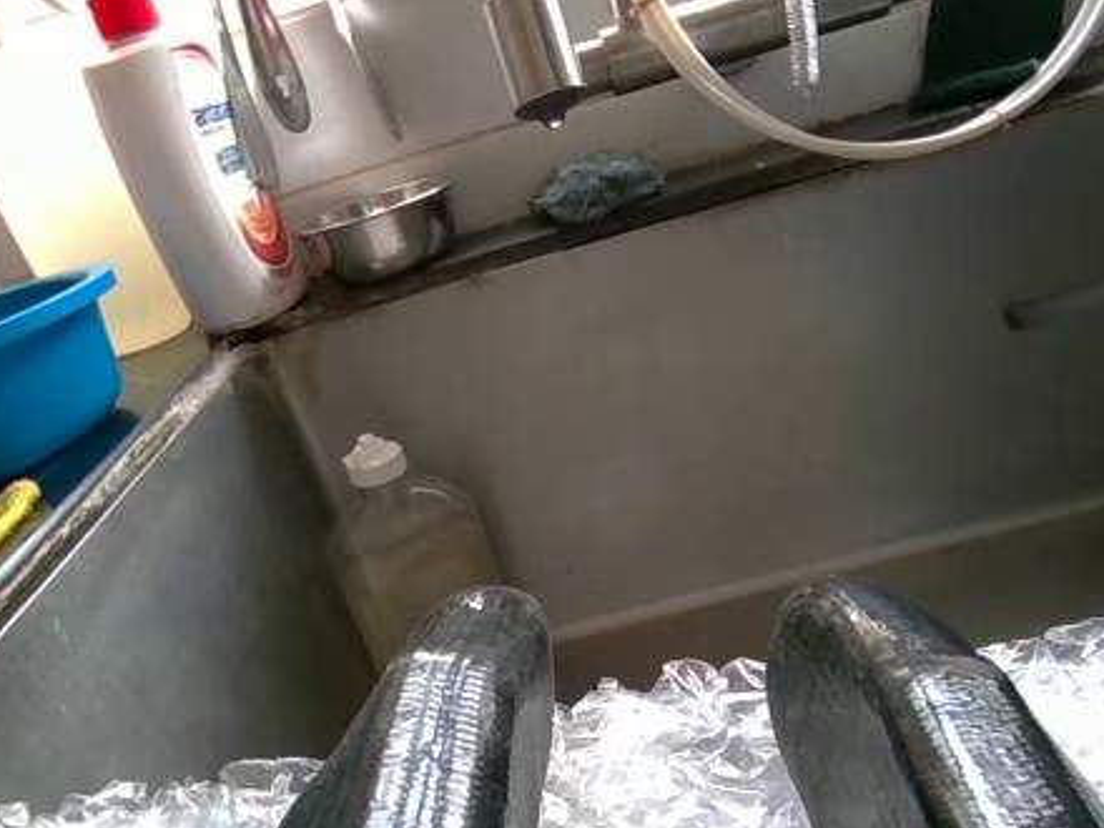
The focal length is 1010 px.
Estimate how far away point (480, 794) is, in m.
0.065
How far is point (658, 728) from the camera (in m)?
0.120
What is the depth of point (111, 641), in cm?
33.2
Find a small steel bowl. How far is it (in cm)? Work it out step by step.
Pixel: (382, 234)
Edge pixels: (329, 252), (450, 212)
Apparent size = sqrt((450 - 329)^2 + (252 - 212)^2) = 127 px
Real size: about 6.6 cm
Depth = focal length * real size / apparent size = 1010 * 6.6 / 127 = 52.5 cm
